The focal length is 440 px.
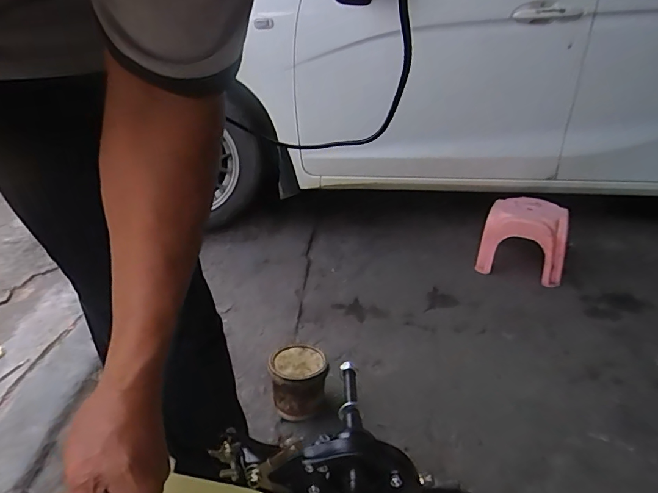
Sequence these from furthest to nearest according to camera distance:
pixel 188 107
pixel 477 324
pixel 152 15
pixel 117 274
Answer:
pixel 477 324
pixel 117 274
pixel 188 107
pixel 152 15

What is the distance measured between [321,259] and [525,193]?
960mm

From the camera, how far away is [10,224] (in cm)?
171.7

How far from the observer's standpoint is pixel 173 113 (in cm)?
28.2

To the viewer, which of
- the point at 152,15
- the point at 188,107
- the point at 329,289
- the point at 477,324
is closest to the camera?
the point at 152,15

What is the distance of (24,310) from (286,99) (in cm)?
105.1

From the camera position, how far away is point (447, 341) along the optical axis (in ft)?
3.908

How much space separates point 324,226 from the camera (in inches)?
74.74

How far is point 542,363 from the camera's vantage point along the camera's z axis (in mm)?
1171

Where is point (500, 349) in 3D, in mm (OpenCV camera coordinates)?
(474, 285, 1213)

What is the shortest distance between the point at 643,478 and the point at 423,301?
0.712 metres

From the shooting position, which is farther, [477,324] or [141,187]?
[477,324]

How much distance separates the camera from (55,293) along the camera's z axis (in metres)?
1.280

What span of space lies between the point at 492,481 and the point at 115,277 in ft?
2.585

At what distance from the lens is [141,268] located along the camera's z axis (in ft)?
1.000

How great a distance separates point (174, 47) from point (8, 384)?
1.015m

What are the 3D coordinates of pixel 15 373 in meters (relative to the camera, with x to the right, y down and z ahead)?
(-0.698, 0.282, 0.980)

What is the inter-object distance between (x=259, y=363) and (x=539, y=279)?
1.034 metres

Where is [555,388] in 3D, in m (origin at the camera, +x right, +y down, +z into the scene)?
(0.564, 0.354, 1.097)

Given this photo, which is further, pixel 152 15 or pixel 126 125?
pixel 126 125

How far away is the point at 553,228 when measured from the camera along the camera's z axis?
1510 millimetres

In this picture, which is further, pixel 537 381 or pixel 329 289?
pixel 329 289

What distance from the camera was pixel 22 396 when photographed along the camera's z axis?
91.7 cm
